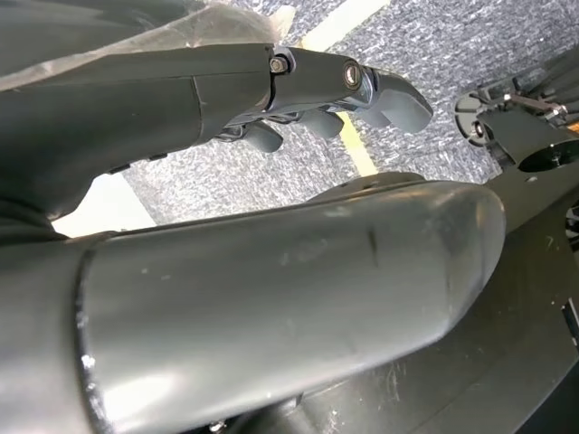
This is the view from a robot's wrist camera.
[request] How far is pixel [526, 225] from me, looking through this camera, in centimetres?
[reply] I'd estimate 17.4 centimetres.
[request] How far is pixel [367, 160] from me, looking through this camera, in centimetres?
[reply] I'd estimate 66.6 centimetres.
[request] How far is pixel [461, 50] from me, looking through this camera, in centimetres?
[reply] I'd estimate 49.2 centimetres.
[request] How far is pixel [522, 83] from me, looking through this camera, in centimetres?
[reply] I'd estimate 46.1 centimetres.
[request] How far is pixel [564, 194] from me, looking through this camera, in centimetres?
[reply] I'd estimate 18.4 centimetres.
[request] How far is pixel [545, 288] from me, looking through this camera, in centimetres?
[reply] I'd estimate 17.8 centimetres.
